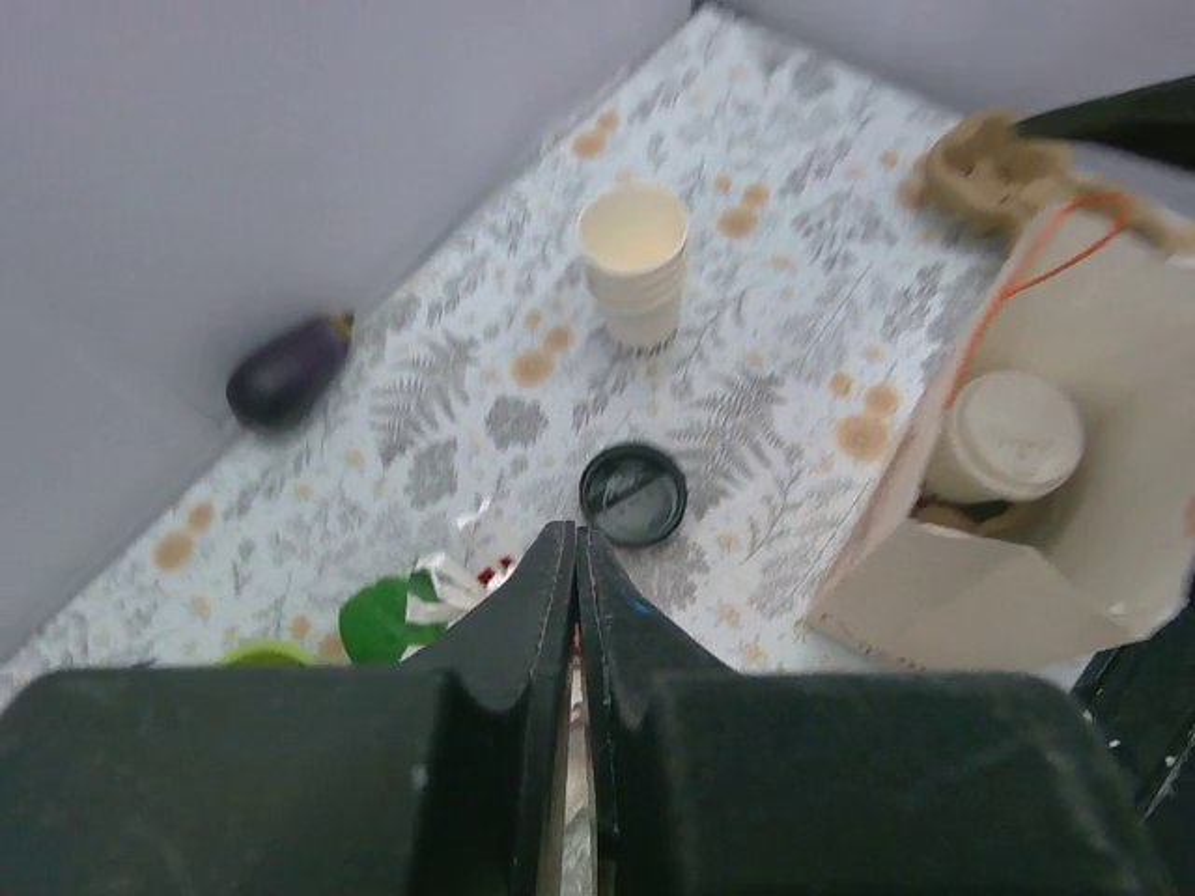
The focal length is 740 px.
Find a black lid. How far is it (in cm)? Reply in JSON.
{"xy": [632, 486], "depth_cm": 64.0}
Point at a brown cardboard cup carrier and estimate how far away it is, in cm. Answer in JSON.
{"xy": [919, 596], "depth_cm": 41.3}
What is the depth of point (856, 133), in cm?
78.0
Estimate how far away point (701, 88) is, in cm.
83.8
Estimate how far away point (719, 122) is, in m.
0.814
